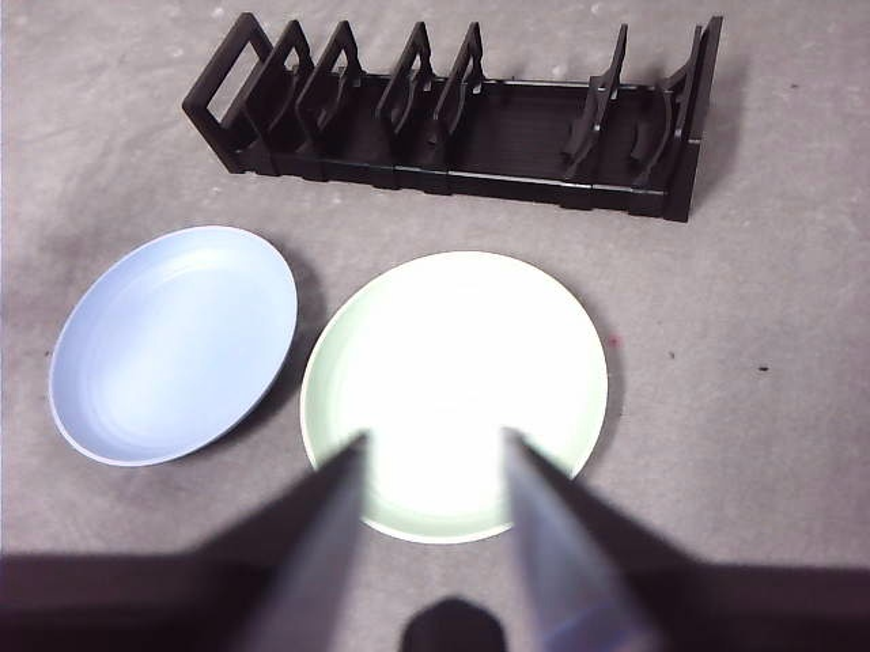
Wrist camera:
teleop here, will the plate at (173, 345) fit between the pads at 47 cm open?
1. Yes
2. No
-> 1
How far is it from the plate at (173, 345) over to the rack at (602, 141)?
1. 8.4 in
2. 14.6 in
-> 2
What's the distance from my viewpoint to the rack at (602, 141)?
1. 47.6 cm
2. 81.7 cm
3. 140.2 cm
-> 1
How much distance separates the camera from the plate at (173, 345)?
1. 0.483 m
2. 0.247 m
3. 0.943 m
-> 1
